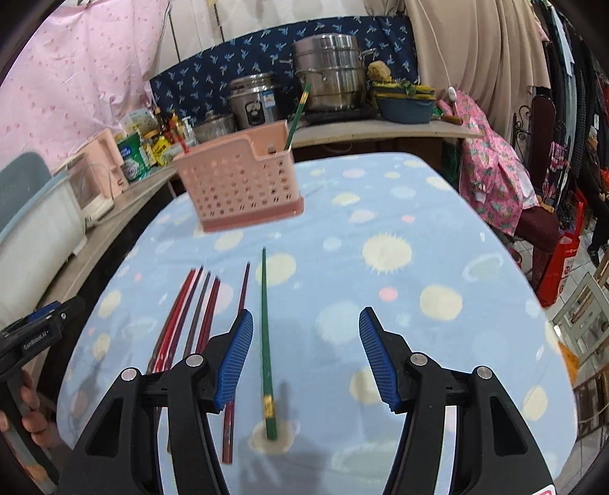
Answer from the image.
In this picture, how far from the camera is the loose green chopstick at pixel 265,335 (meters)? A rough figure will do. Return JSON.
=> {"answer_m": 0.22}
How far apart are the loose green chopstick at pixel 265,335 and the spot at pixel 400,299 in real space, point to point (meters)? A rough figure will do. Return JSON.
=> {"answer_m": 0.14}
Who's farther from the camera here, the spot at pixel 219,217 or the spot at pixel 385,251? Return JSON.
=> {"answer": "spot at pixel 219,217"}
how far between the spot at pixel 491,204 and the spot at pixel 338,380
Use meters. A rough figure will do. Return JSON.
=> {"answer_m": 0.96}
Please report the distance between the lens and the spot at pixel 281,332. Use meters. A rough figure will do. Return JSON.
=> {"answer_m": 0.22}
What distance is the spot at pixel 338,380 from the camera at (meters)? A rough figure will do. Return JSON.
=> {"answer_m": 0.18}
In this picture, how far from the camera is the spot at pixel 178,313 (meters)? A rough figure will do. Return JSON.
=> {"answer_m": 0.26}
